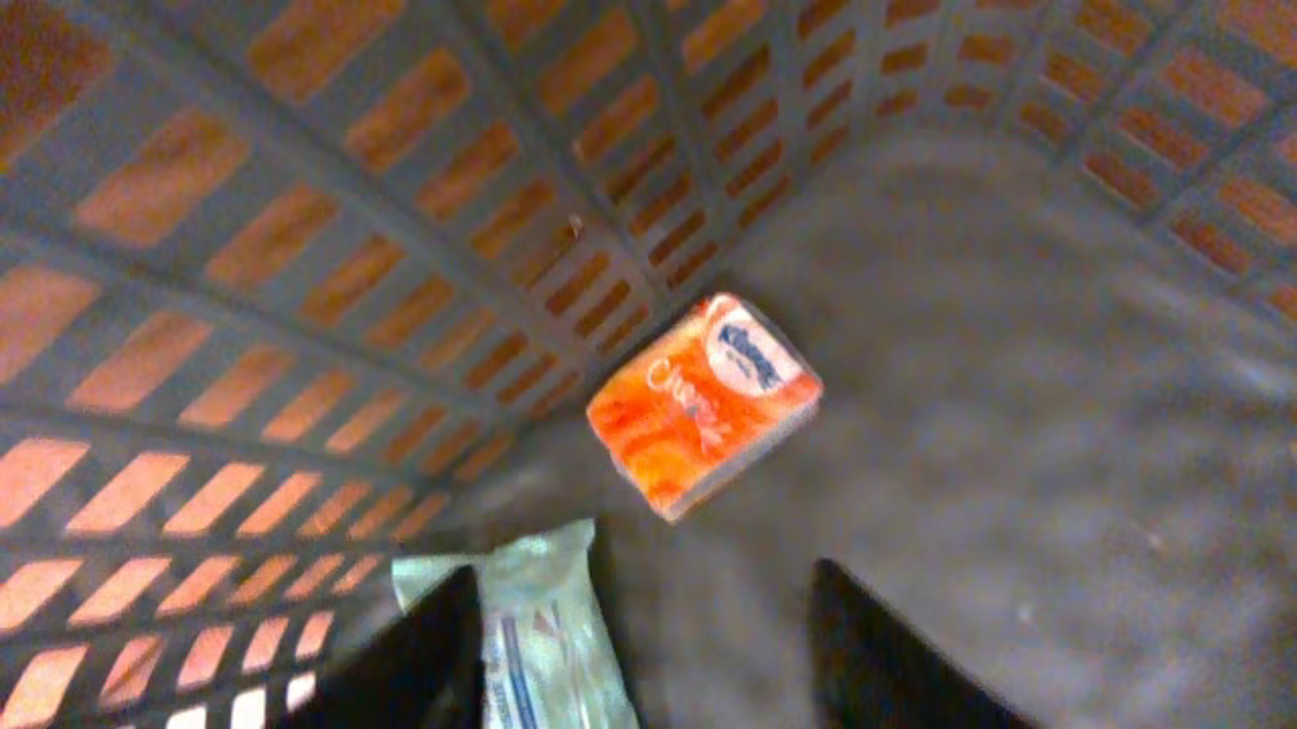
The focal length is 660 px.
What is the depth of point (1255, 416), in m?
0.21
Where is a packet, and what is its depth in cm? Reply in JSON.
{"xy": [714, 393], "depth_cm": 23.3}
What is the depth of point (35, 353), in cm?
11.8
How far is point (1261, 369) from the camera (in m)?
0.21
